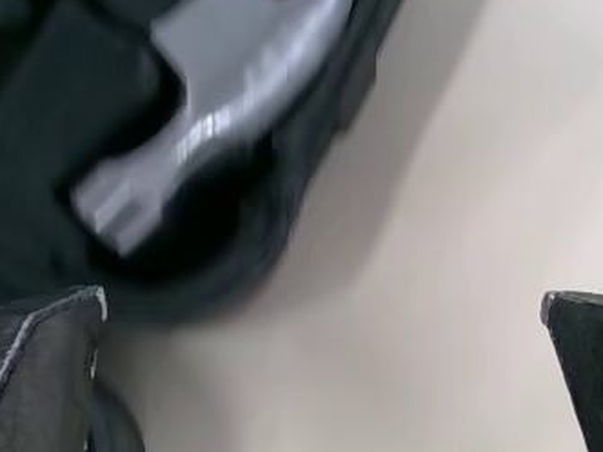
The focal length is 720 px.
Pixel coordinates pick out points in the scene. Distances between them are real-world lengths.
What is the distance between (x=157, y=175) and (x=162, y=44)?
0.098ft

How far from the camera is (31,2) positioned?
0.168 metres

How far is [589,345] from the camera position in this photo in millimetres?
91

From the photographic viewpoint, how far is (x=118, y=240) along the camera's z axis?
0.147m

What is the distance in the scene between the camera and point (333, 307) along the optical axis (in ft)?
0.520

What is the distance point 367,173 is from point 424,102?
0.86 inches

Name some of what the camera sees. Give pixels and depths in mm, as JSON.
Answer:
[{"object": "hammer", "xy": [235, 97], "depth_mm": 151}]

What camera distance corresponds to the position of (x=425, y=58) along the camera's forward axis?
175 millimetres

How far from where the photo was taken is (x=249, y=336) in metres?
0.158

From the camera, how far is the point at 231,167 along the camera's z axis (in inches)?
6.07

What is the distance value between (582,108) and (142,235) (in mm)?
102

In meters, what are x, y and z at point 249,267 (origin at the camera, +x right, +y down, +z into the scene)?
(-0.011, 0.009, 0.149)

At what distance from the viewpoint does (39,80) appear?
16.1 cm

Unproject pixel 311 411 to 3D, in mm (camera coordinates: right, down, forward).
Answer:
(2, 40, 152)

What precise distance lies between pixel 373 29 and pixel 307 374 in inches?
2.98
